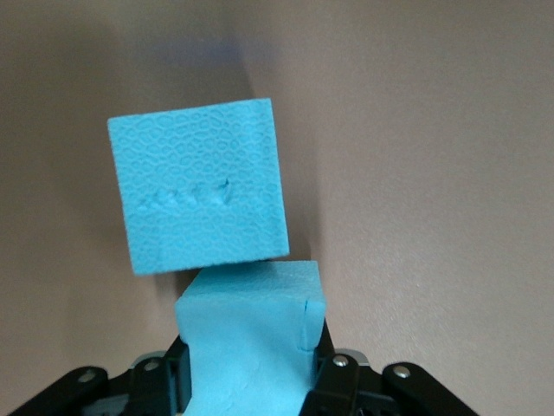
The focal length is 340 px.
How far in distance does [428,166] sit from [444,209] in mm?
25

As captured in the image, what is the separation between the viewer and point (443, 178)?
0.181 m

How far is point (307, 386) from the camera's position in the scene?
0.406 feet

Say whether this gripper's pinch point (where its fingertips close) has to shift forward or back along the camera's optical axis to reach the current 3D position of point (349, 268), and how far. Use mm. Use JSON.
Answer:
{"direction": "forward", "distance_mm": 24}

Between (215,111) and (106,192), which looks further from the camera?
(106,192)

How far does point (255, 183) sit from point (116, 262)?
0.114 meters

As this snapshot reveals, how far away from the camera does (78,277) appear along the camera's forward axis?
194 mm

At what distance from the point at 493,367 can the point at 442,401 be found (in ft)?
0.430

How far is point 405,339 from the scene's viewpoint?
0.191m

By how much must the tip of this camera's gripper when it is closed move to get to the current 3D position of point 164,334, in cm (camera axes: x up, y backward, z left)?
(-1.4, -3.2, 5.7)

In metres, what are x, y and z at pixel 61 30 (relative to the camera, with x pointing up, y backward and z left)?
(0.097, -0.180, 0.118)

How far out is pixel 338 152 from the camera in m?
0.182

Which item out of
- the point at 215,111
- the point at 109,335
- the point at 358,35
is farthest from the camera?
the point at 109,335

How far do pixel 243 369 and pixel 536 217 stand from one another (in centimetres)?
17.3

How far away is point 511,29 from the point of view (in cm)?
17.2

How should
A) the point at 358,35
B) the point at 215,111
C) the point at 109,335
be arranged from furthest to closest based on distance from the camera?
the point at 109,335 > the point at 358,35 > the point at 215,111

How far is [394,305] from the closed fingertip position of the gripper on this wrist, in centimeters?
8.1

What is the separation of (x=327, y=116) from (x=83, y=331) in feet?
0.618

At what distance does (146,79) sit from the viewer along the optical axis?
18.1 centimetres

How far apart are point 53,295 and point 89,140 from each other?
9.3 centimetres

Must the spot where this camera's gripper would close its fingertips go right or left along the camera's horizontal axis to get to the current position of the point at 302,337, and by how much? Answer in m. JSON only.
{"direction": "right", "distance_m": 0.019}

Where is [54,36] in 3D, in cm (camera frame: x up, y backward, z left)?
(9.4, -18.1, 12.2)

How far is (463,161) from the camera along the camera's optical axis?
18.0 cm

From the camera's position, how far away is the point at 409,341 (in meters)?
0.191

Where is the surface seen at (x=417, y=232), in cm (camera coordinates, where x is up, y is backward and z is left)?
(-1.3, -18.5, -7.7)

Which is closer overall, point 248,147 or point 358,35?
point 248,147

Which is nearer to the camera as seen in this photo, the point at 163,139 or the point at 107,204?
the point at 163,139
